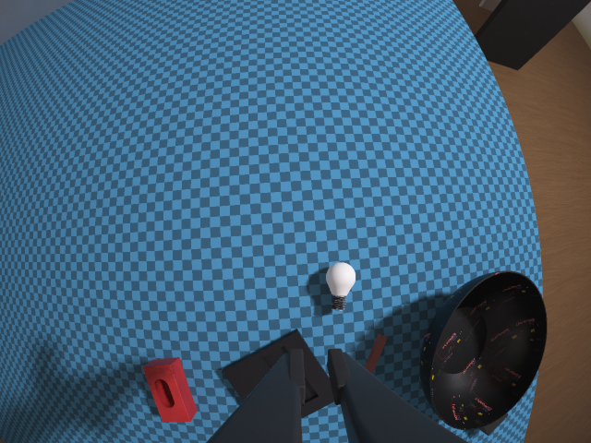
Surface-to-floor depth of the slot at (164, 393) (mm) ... 21mm
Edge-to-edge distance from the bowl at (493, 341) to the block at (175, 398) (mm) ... 225mm
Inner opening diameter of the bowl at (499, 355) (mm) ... 161mm
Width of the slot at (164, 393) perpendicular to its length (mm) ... 17mm
